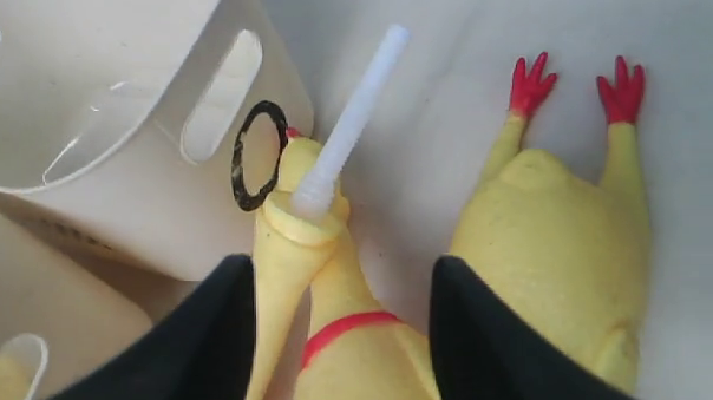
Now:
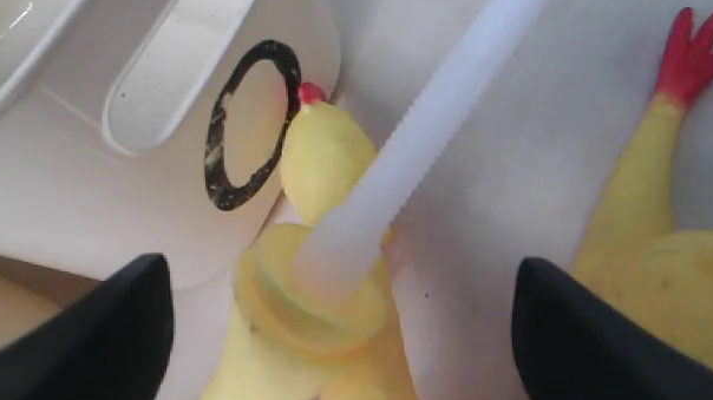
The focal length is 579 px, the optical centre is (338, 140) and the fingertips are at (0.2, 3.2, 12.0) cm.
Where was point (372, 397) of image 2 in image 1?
[340, 277]
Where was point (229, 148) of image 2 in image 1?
[245, 168]
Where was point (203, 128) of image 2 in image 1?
[230, 152]
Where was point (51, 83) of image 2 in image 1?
[159, 118]
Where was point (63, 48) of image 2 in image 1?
[165, 99]
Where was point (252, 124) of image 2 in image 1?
[258, 155]
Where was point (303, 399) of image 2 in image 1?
[302, 281]
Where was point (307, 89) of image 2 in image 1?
[291, 130]
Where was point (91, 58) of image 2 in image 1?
[176, 106]
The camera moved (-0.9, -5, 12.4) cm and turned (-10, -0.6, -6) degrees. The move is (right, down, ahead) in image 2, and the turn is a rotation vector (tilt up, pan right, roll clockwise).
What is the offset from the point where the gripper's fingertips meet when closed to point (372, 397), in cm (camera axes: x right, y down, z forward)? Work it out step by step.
In image 1: (340, 277)
Lens distortion: small
Corrected for the turn = (340, 277) rotated by (10, 0.6, 6) degrees = (337, 173)
Shift in y = 173 − 397 = -224 px
Pixels from centre = 173 − 140 = 33 px
Depth = (focal length × move down − pixels from centre × move ahead) ÷ shift = (579 × (-5) − 33 × 12.4) ÷ (-224) = (-2895 − 409.2) ÷ (-224) = -3304.2 ÷ (-224) = 14.8 cm
Right of the camera = (x − centre x) × depth ÷ focal length = (372 − 338) × 14.8 ÷ 579 = 0.9 cm
Down from the camera = (y − centre y) × depth ÷ focal length = (397 − 140) × 14.8 ÷ 579 = 6.6 cm
Offset = (right, down, depth) − fingertips = (0.9, 6.6, 14.8) − (0.2, 3.2, 12.0) = (0.7, 3.4, 2.8) cm
Is that point where the fingertips would close? no
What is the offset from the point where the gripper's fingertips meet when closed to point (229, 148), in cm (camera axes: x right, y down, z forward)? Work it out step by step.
In image 1: (245, 168)
Lens distortion: small
Corrected for the turn = (245, 168) rotated by (10, 0.6, 6) degrees = (253, 57)
Shift in y = 57 − 148 = -91 px
Pixels from centre = 57 − 140 = -83 px
Depth = (focal length × move down − pixels from centre × move ahead) ÷ shift = (579 × (-5) − (-83) × 12.4) ÷ (-91) = (-2895 − (-1029.2)) ÷ (-91) = -1865.8 ÷ (-91) = 20.5 cm
Right of the camera = (x − centre x) × depth ÷ focal length = (229 − 338) × 20.5 ÷ 579 = -3.9 cm
Down from the camera = (y − centre y) × depth ÷ focal length = (148 − 140) × 20.5 ÷ 579 = 0.3 cm
Offset = (right, down, depth) − fingertips = (-3.9, 0.3, 20.5) − (0.2, 3.2, 12.0) = (-4.1, -2.9, 8.5) cm
Is that point where the fingertips would close? no
